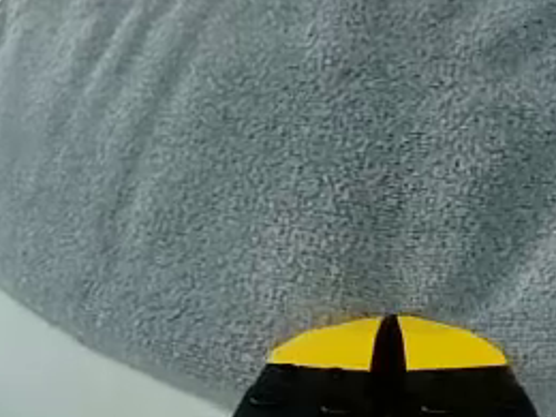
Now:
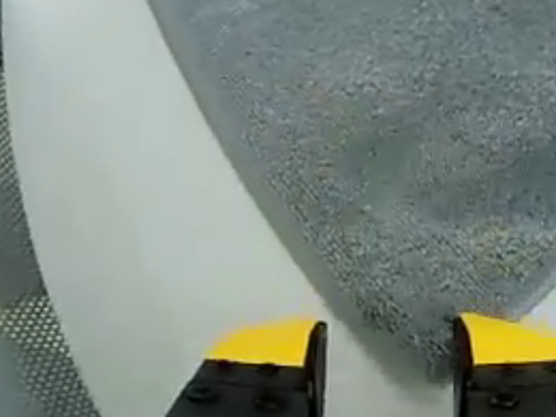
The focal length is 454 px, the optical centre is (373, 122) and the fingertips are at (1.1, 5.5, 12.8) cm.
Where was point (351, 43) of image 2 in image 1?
[250, 227]
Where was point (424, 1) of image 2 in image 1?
[277, 125]
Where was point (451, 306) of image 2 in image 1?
[540, 368]
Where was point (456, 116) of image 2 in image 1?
[400, 216]
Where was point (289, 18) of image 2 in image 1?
[175, 250]
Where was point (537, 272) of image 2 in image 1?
out of view
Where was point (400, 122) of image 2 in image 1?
[361, 266]
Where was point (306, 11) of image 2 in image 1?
[183, 229]
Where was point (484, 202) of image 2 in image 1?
[493, 265]
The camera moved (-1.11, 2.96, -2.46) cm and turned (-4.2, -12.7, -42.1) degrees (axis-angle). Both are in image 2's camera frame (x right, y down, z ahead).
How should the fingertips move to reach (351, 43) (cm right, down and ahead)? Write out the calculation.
In image 1: (250, 227)
Lens distortion: small
Without the rotation = (250, 227) rotated by (4.2, 12.7, 42.1) degrees = (321, 122)
Shift in y = 122 - 43 = 79 px
Pixels from centre = 122 - 122 = 0 px
Depth = (focal length * move down - pixels from centre * move ahead) / shift = (454 * 2.96 - 0 * (-2.46)) / 79 = (1343.84 - 0) / 79 = 1343.84 / 79 = 17.0 cm
Right of the camera = (x - centre x) * depth / focal length = (351 - 373) * 17.0 / 454 = -0.8 cm
Down from the camera = (y - centre y) * depth / focal length = (43 - 122) * 17.0 / 454 = -3.0 cm
From the fingertips = (right, down, depth) - fingertips = (-0.8, -3.0, 17.0) - (1.1, 5.5, 12.8) = (-1.9, -8.5, 4.2) cm
Between the fingers? no
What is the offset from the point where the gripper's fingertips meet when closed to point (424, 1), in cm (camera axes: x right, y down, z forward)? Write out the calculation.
In image 1: (277, 125)
Lens distortion: small
Without the rotation = (277, 125) rotated by (4.2, 12.7, 42.1) degrees = (404, 65)
Shift in y = 65 - 1 = 64 px
Pixels from centre = 65 - 122 = -57 px
Depth = (focal length * move down - pixels from centre * move ahead) / shift = (454 * 2.96 - (-57) * (-2.46)) / 64 = (1343.84 - 140.22) / 64 = 1203.62 / 64 = 18.8 cm
Right of the camera ≈ 2.2 cm
Down from the camera ≈ -5.2 cm
From the fingertips = (right, down, depth) - fingertips = (2.2, -5.2, 18.8) - (1.1, 5.5, 12.8) = (1.1, -10.7, 6.0) cm
Between the fingers? no
